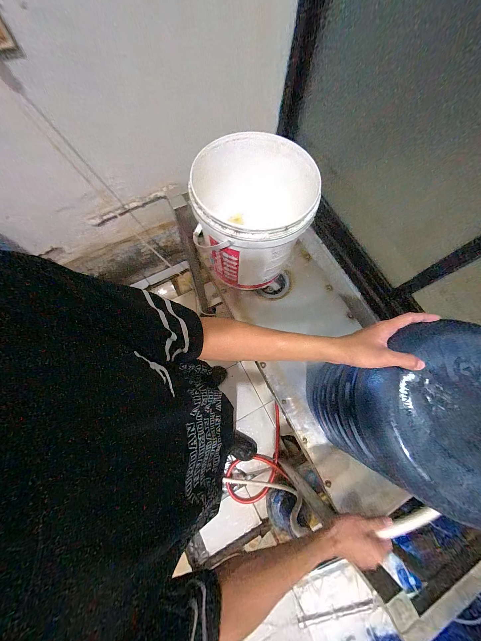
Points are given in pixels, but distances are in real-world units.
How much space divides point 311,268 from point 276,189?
11.47 inches

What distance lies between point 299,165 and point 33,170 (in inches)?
33.86

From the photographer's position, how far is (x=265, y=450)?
49.40 inches

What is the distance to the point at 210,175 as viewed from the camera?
24.92 inches

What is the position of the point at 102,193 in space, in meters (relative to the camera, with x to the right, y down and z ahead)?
(-0.547, -0.503, 0.881)

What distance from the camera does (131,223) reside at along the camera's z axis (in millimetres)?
1081

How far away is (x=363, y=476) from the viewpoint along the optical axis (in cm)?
70.9

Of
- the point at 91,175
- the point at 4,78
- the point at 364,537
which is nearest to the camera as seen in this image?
the point at 364,537

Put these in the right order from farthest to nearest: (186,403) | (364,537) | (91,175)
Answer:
(91,175) > (364,537) > (186,403)

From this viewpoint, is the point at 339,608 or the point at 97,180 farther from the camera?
the point at 97,180

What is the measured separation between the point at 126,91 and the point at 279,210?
0.51 meters

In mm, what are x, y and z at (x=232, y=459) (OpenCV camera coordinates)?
(-46, 782, 1248)

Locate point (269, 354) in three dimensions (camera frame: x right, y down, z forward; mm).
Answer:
(47, 56, 360)

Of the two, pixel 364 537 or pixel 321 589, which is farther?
pixel 321 589

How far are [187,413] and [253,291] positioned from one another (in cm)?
50.0

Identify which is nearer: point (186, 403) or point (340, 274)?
point (186, 403)

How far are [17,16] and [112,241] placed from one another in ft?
2.33

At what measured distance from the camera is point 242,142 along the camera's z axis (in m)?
0.56

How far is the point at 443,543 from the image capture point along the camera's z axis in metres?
0.45

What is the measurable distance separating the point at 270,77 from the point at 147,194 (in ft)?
2.04

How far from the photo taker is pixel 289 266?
30.65 inches

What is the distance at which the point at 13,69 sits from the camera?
0.53 metres

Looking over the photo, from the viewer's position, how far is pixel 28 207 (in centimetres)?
81.9
